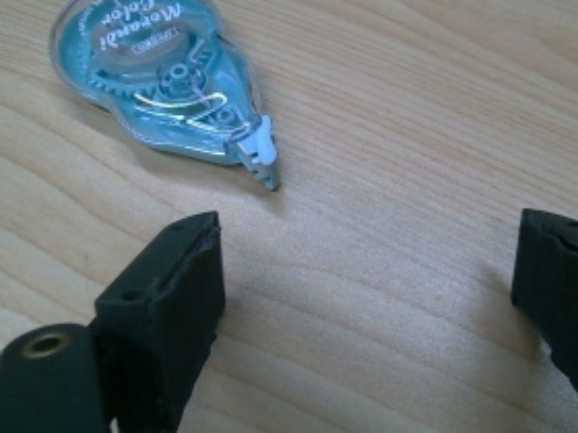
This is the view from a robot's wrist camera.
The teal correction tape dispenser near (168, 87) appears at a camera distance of 13.2 centimetres.
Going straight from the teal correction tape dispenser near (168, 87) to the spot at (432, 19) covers 9.3 centimetres.
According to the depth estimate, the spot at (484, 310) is 10.2 centimetres from the camera.
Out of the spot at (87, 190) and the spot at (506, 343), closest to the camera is the spot at (506, 343).
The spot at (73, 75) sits 14.0 centimetres from the camera.
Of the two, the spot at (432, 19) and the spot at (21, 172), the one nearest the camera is the spot at (21, 172).
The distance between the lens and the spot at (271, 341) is 10.3 centimetres.
